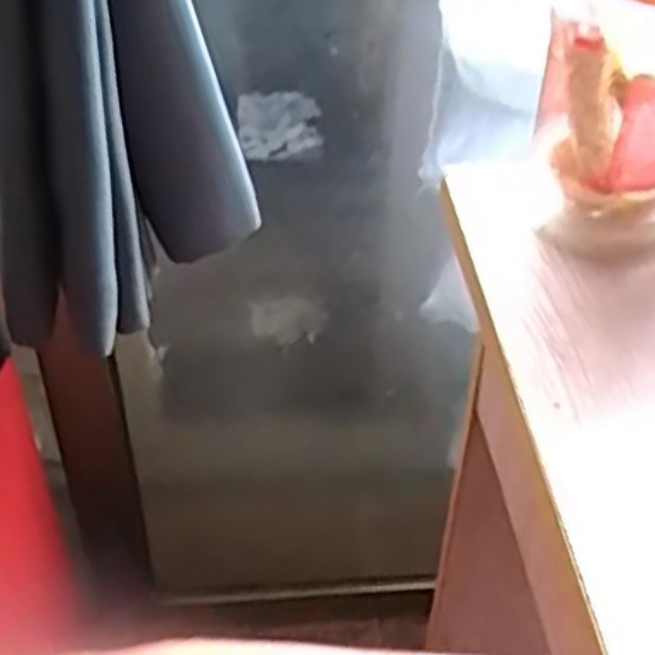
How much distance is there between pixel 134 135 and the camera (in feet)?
2.02

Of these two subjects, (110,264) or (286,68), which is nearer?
(110,264)

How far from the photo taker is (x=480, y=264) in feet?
1.88

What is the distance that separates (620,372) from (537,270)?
0.271 ft

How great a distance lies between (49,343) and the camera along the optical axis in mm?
694

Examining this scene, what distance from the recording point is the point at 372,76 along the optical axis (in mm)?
1021

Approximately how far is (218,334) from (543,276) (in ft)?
2.67

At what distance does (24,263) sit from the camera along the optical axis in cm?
65.7

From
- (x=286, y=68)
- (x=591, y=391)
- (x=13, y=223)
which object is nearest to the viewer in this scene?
(x=591, y=391)

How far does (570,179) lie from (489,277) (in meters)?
0.08

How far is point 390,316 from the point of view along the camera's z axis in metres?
1.01

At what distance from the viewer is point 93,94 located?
0.55 m

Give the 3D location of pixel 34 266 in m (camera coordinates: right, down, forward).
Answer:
(-0.185, -0.038, 0.661)

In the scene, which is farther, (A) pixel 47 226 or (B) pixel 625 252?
(A) pixel 47 226

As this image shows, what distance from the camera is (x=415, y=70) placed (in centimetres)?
102.7

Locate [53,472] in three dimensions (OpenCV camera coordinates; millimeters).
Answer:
(-366, 193, 1376)

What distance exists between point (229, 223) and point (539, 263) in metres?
0.23

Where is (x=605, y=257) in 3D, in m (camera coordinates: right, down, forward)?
(0.156, -0.039, 0.588)

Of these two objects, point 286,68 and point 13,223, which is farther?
point 286,68

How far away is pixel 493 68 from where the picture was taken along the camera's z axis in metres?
1.07

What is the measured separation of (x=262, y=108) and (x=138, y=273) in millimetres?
553

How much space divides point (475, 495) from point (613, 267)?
1.007 feet

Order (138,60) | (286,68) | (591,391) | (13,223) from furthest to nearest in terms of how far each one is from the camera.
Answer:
(286,68), (13,223), (138,60), (591,391)
